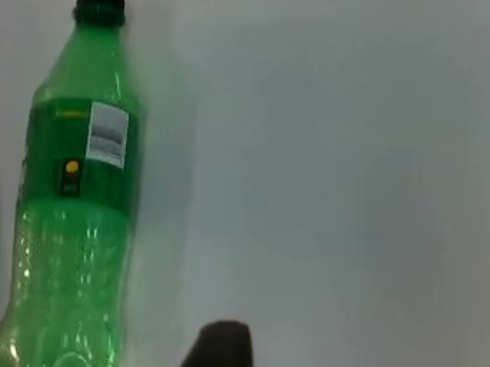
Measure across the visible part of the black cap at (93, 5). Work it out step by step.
Real span ≈ 2.7 cm
Edges: (76, 5), (123, 5)
Apparent span = 123 − 76 = 47 px
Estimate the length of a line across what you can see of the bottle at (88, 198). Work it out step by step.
Real span ≈ 6.0 cm
Edges: (21, 188), (135, 206)
Apparent span = √((135 − 21)² + (206 − 188)²) = 115 px
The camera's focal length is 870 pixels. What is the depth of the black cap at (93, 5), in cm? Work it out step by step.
Distance from the camera = focal length × real span ÷ apparent span = 870 × 2.7 ÷ 47 = 50.0 cm
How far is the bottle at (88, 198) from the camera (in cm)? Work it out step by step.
Distance from the camera = focal length × real span ÷ apparent span = 870 × 6.0 ÷ 115 = 45.4 cm
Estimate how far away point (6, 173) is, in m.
0.52
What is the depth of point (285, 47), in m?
0.54
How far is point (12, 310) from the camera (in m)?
0.44
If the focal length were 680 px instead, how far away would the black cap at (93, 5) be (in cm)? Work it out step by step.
Distance from the camera = focal length × real span ÷ apparent span = 680 × 2.7 ÷ 47 = 39.1 cm
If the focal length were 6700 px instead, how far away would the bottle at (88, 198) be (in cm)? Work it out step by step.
Distance from the camera = focal length × real span ÷ apparent span = 6700 × 6.0 ÷ 115 = 349.6 cm
